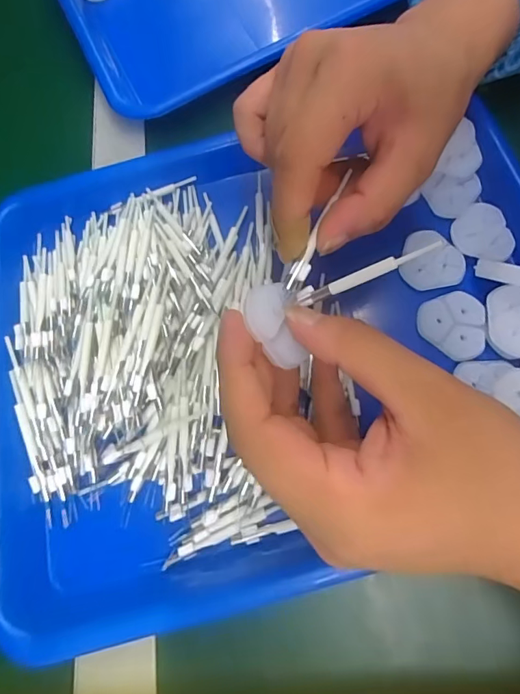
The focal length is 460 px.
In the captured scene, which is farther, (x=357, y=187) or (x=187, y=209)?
(x=187, y=209)

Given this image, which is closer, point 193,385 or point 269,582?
point 269,582

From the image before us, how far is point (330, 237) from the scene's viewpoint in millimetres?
197

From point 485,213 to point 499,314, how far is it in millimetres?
64

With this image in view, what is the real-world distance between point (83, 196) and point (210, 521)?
21.0cm

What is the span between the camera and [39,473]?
27.2cm

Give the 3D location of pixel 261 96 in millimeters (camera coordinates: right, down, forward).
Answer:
(1, -131, 217)

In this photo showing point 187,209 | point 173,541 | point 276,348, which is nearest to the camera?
point 276,348

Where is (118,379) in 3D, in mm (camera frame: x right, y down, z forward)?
(-74, 12, 254)

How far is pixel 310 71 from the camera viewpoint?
0.173 m

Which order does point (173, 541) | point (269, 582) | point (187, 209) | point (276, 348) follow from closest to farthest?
point (276, 348), point (269, 582), point (173, 541), point (187, 209)

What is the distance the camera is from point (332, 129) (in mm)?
170

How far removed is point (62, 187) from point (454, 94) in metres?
0.243

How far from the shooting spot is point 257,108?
218 millimetres

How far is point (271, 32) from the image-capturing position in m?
0.320

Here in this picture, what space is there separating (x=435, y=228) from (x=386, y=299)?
5.5 cm

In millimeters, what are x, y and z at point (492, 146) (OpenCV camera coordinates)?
(145, -126, 266)

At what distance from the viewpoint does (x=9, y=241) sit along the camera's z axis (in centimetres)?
29.9

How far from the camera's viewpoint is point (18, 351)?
0.891 ft

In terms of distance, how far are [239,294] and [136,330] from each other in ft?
0.206

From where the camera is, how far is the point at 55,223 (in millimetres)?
304

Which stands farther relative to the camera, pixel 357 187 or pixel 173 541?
pixel 173 541

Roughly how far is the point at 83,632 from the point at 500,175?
1.059 feet
